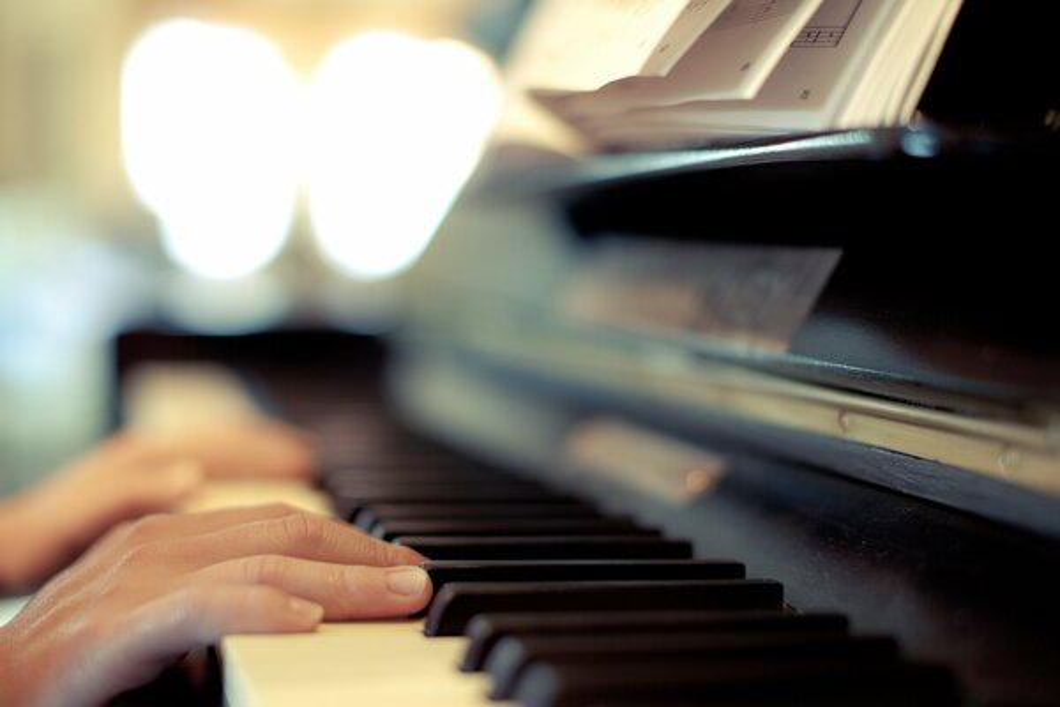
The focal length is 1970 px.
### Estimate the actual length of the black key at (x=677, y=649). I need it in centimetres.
approximately 9 cm

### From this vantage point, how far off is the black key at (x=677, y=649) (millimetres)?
approximately 441 mm

